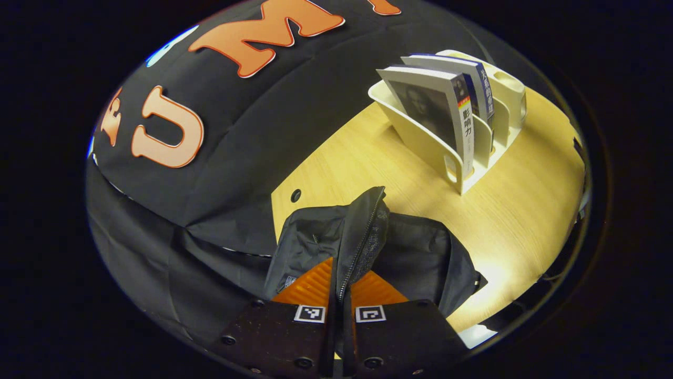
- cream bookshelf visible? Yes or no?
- yes
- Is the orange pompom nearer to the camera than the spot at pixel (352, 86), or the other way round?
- no orange pompom in this image
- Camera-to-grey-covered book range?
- 7.7 in
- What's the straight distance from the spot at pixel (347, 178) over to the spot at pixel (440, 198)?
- 10.7 in
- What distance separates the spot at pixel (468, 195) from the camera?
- 10.4 in
